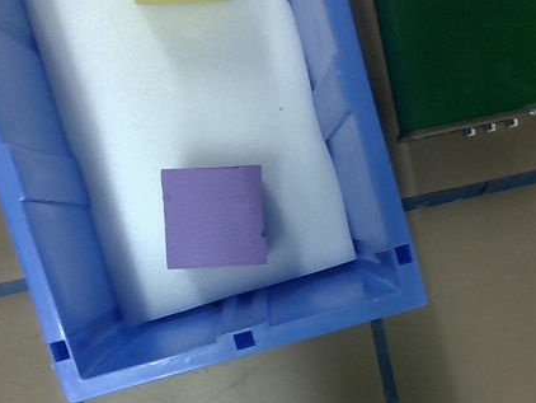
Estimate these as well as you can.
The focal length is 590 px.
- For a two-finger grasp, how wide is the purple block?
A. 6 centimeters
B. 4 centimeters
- A
